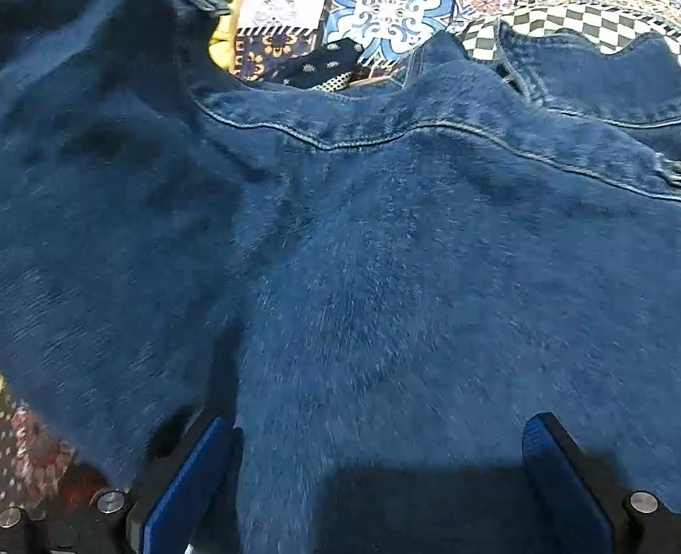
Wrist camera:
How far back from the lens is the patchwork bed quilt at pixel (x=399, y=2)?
Roughly 35.5 centimeters.
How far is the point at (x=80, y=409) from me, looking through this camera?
9.2 centimeters from the camera.
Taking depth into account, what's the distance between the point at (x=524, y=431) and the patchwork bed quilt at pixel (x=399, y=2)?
~42.9 centimeters
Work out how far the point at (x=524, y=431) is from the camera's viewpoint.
About 9.7 centimeters from the camera.
